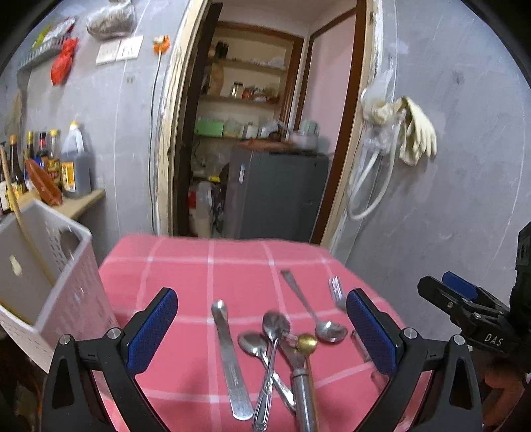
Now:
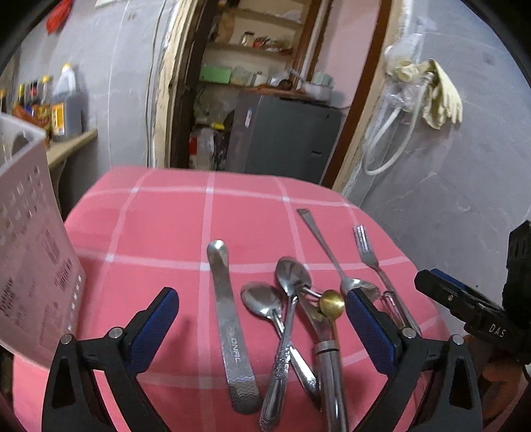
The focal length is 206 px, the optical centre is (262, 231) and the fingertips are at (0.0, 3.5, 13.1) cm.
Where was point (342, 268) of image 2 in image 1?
[317, 315]
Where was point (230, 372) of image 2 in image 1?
[231, 392]
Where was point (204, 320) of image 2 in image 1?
[211, 359]
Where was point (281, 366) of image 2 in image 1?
[267, 387]
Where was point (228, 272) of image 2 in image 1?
[227, 324]
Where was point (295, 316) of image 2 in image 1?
[276, 353]
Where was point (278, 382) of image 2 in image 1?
[265, 398]
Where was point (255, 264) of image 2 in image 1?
[247, 317]
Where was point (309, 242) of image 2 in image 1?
[290, 298]
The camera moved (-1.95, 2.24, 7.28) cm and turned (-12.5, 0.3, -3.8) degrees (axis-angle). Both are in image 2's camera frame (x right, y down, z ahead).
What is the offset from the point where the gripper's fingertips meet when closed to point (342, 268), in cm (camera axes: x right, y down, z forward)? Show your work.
Same point in image 1: (317, 315)
Lens distortion: small
Corrected for the turn = (317, 315) rotated by (12.5, -0.3, 3.8) degrees = (309, 269)
Shift in x = 309 − 342 = -33 px
Pixels from centre = 309 − 262 = 47 px
Depth = (focal length × move right − pixels from centre × move ahead) ÷ shift = (206 × (-1.95) − 47 × 7.28) ÷ (-33) = (-401.7 − 342.16) ÷ (-33) = -743.86 ÷ (-33) = 22.5 cm
Right of the camera ≈ 9.4 cm
Down from the camera ≈ 4.3 cm
From the fingertips = (right, down, depth) − fingertips = (9.4, 4.3, 22.5) − (0.0, 3.5, 13.1) = (9.4, 0.8, 9.4) cm
Would closing now pinch that exact spot? no
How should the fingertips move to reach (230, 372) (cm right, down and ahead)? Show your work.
Same point in image 1: (231, 392)
Lens distortion: too large to triangulate
Estimated depth ≈ 12.2 cm
Right of the camera ≈ -2.3 cm
Down from the camera ≈ 10.1 cm
From the fingertips = (right, down, depth) − fingertips = (-2.3, 10.1, 12.2) − (0.0, 3.5, 13.1) = (-2.3, 6.6, -0.9) cm
Would closing now pinch that exact spot? no
